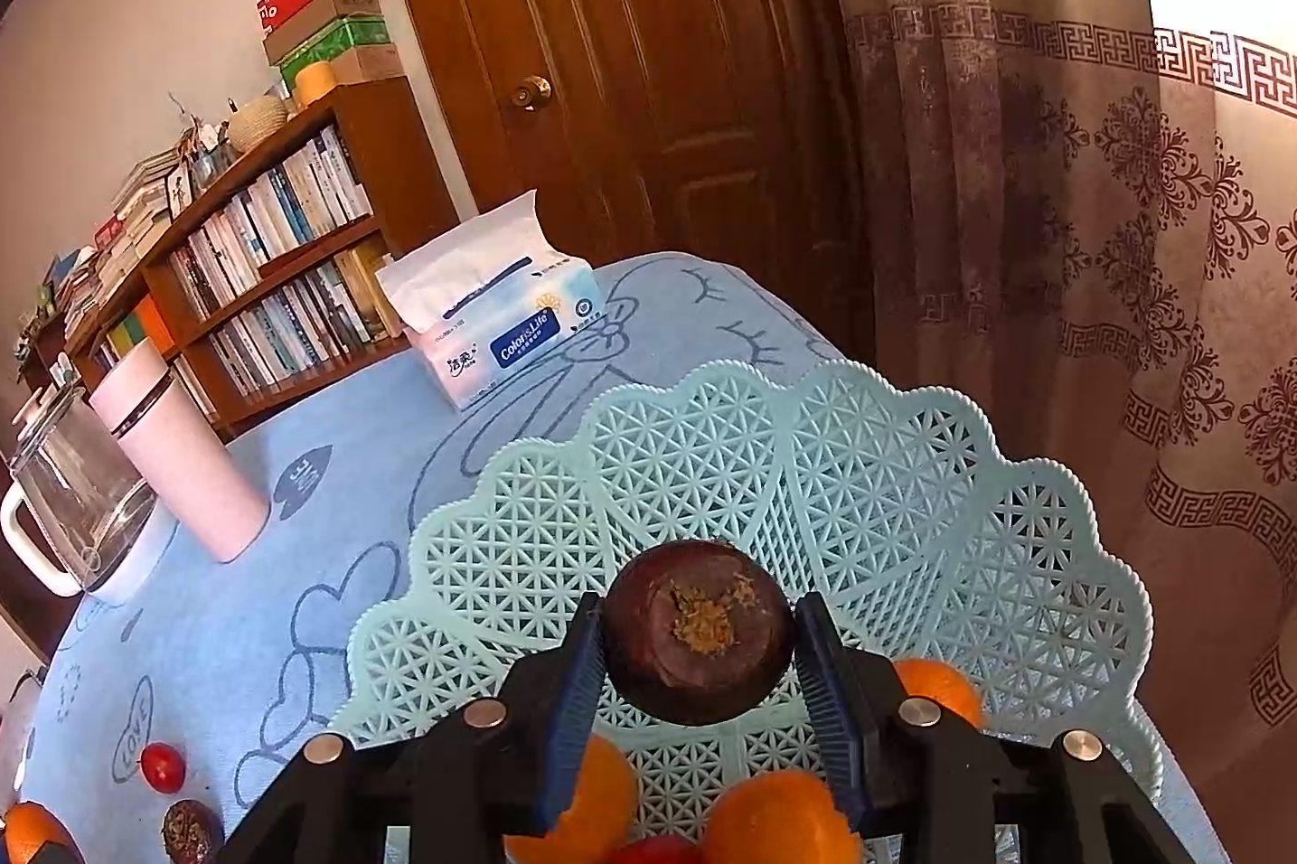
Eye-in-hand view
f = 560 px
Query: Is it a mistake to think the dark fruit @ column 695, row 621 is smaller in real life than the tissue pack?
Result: no
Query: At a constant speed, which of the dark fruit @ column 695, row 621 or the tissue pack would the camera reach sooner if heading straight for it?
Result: the dark fruit
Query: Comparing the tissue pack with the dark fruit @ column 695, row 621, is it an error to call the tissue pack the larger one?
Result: no
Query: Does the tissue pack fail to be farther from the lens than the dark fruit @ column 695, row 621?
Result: no
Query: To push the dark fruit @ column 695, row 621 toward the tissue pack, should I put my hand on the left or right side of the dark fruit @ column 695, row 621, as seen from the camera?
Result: right
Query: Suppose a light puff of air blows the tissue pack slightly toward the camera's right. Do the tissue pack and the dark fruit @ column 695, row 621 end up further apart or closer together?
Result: closer together
